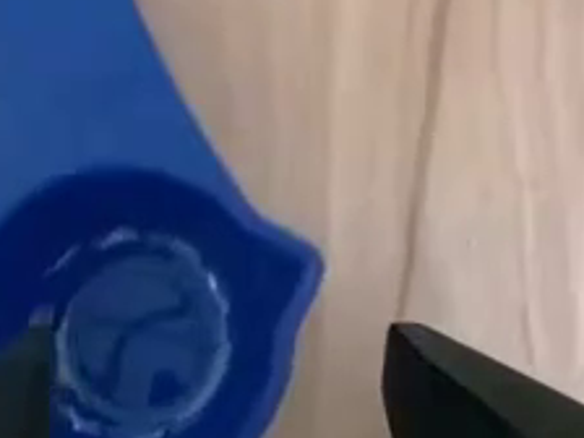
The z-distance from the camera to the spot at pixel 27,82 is 13.6 cm.
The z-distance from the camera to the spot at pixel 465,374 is 9.2 cm.
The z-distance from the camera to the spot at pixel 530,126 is 15.1 cm.
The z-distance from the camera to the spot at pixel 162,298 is 13.9 cm.
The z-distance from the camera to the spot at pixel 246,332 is 13.1 cm.
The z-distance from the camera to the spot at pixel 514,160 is 15.0 cm.
